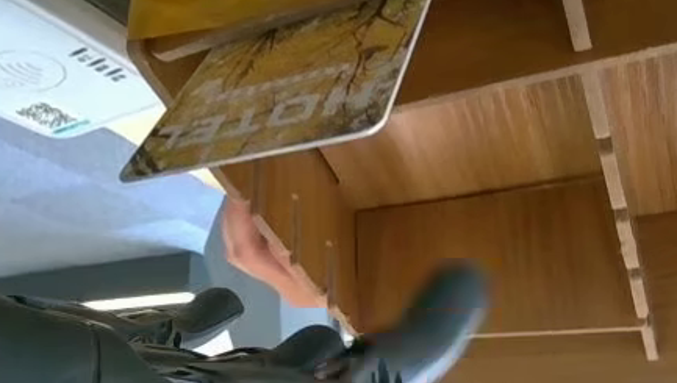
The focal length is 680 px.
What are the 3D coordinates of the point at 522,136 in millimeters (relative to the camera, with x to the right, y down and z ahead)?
(63, -19, 233)

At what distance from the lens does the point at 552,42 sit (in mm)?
156

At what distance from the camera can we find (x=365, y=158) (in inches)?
9.98

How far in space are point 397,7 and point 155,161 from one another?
2.37 inches

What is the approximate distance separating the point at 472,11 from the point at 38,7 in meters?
0.142

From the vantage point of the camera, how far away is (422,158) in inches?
9.77

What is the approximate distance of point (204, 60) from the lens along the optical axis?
0.576 ft

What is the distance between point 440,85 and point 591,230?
10.2 cm

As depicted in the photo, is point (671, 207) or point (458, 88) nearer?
point (458, 88)

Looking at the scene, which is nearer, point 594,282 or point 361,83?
point 361,83

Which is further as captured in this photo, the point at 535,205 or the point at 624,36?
the point at 535,205

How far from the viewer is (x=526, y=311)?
233 mm

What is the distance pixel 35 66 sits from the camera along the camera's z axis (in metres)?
0.248

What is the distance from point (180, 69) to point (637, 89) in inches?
5.45

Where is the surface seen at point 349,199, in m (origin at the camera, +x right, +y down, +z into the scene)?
(0.004, 0.003, 0.270)

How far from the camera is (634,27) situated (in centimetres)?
14.8

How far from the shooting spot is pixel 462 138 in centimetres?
23.8

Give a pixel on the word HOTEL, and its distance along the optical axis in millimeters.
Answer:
(286, 113), 131 millimeters
